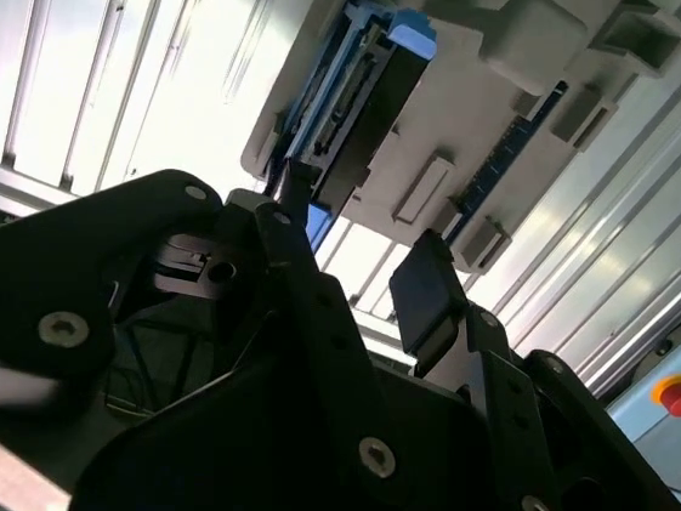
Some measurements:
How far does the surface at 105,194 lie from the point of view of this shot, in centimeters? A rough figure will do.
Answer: 9
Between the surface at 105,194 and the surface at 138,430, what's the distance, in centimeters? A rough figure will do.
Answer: 5
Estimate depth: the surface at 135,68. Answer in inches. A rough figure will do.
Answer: 12
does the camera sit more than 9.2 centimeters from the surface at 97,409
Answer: no
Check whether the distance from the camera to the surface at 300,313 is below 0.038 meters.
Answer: no
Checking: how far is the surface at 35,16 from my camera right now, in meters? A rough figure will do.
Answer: 0.29
